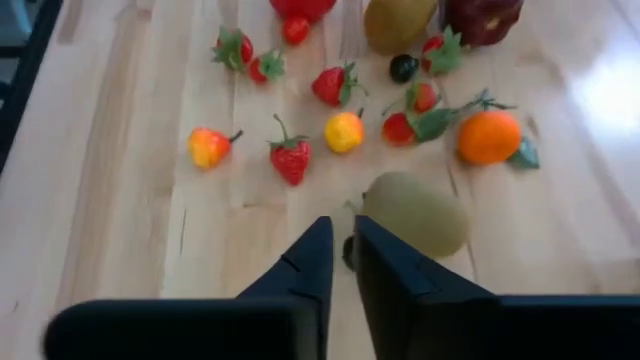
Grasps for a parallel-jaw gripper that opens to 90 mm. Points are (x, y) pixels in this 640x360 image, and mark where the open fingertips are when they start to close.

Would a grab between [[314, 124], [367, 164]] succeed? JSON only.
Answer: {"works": true}

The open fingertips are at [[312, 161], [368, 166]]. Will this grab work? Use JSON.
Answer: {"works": false, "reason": "misses"}

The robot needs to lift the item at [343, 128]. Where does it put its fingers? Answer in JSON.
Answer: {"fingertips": [[312, 135], [374, 143]]}

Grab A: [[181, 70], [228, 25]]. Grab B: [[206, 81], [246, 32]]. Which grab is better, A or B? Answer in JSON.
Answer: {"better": "B", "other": "misses"}

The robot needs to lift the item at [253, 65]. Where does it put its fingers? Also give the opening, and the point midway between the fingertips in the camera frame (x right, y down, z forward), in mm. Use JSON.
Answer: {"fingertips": [[232, 82], [253, 37]], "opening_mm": 55, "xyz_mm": [-67, -111, 299]}

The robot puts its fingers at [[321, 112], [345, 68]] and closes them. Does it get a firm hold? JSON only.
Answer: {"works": true}

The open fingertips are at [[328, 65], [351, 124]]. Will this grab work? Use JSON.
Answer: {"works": false, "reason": "blocked"}

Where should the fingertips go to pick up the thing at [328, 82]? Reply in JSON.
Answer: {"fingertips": [[294, 98], [376, 90]]}

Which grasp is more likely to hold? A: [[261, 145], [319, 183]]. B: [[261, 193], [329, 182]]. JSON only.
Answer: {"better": "A", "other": "slips"}

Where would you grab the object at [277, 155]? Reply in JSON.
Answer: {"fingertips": [[259, 171], [325, 161]]}

